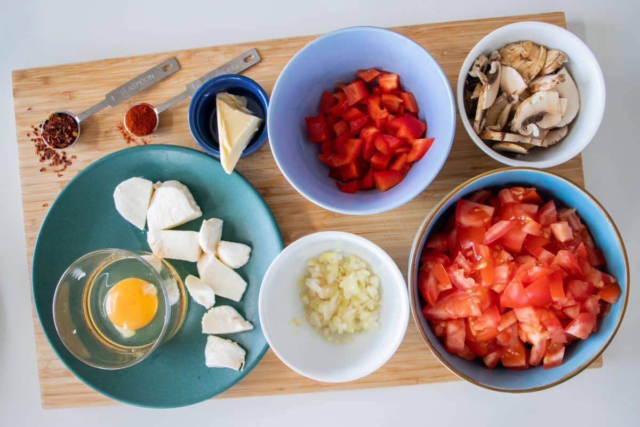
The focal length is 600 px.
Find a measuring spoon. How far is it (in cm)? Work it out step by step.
Position in the image: (121, 93)
Endpoints: (42, 140), (176, 61)
Apparent size = sqrt((176 - 42)^2 + (140 - 61)^2) = 156 px
Real size ≈ 13.0 cm
Distance from the camera = focal length * real size / apparent size = 600 * 13.0 / 156 = 50.0 cm
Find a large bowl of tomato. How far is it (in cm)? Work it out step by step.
Position in the image: (518, 279)
Endpoints: (486, 387), (549, 172)
Apparent size = sqrt((549 - 486)^2 + (387 - 172)^2) = 224 px
Real size ≈ 15.8 cm
Distance from the camera = focal length * real size / apparent size = 600 * 15.8 / 224 = 42.3 cm
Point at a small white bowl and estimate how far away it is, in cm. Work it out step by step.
Position in the image: (308, 339)
Endpoints: (263, 279), (399, 345)
Apparent size = sqrt((399 - 263)^2 + (345 - 279)^2) = 151 px
Real size ≈ 11.6 cm
Distance from the camera = focal length * real size / apparent size = 600 * 11.6 / 151 = 46.1 cm
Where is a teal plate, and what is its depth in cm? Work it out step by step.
Position in the image: (110, 229)
Endpoints: (135, 148), (181, 406)
Apparent size = sqrt((181 - 135)^2 + (406 - 148)^2) = 262 px
Real size ≈ 21.5 cm
Distance from the camera = focal length * real size / apparent size = 600 * 21.5 / 262 = 49.2 cm
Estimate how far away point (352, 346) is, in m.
0.471
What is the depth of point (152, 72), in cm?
50.0
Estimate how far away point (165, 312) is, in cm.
48.0
